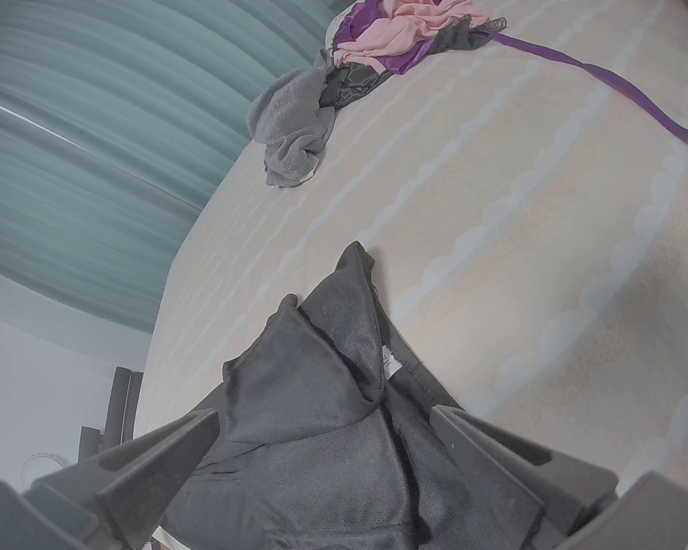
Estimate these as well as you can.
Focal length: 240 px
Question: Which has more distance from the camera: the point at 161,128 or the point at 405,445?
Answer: point at 161,128

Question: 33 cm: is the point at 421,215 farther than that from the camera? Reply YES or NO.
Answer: NO

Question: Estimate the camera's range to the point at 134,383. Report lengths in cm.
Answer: 154.4

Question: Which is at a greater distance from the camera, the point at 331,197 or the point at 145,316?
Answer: point at 145,316

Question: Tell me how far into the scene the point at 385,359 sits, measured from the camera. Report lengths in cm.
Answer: 14.6

